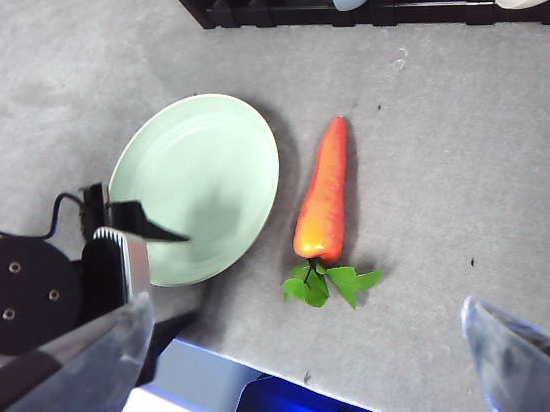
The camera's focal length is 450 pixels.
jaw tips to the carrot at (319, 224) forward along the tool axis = 23cm
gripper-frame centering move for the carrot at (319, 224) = Right by 1cm, down by 6cm
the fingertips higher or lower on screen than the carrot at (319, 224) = Lower
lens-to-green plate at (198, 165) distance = 48cm
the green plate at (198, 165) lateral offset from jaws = Left by 12cm
